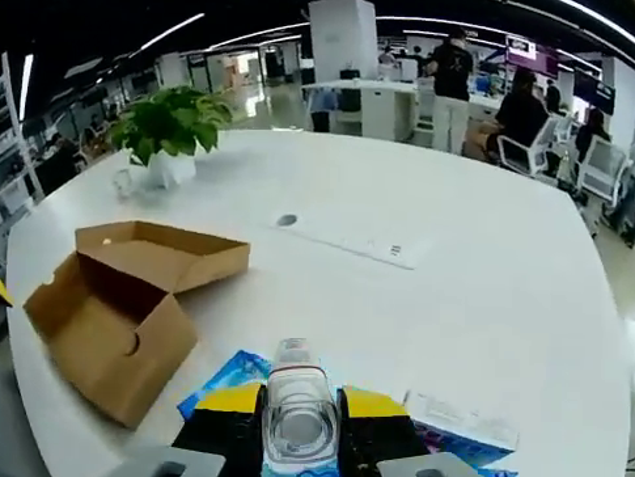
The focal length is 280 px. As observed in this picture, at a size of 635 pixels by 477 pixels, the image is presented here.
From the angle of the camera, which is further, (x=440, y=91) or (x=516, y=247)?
(x=440, y=91)

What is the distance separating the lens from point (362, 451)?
0.058 meters

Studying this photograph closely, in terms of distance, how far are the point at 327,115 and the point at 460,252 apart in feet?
12.537

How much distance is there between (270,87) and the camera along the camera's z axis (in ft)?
17.560

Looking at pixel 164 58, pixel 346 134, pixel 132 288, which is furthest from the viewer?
pixel 164 58

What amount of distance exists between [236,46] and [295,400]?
22.604 feet

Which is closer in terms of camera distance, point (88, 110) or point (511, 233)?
point (511, 233)

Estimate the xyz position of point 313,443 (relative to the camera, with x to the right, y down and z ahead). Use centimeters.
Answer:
(0.0, 6.9, 7.5)

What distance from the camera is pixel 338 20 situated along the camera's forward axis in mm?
4063

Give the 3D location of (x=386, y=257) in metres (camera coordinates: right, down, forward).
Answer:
(0.110, 0.029, 0.430)

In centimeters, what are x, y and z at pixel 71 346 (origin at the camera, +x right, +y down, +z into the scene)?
(-38.9, 16.5, 28.4)

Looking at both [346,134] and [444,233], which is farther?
[346,134]

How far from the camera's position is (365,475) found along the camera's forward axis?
0.165 feet

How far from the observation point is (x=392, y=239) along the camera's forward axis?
468mm

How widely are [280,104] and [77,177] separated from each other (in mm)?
4420

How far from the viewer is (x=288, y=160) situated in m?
0.812

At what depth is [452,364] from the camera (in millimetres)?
271

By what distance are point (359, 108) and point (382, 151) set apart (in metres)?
3.474

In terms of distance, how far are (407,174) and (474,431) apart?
2.055 ft

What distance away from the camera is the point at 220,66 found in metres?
5.127

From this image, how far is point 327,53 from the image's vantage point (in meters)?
4.548

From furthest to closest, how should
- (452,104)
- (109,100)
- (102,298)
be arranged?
(109,100) > (452,104) > (102,298)

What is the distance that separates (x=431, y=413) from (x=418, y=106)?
310.2 cm
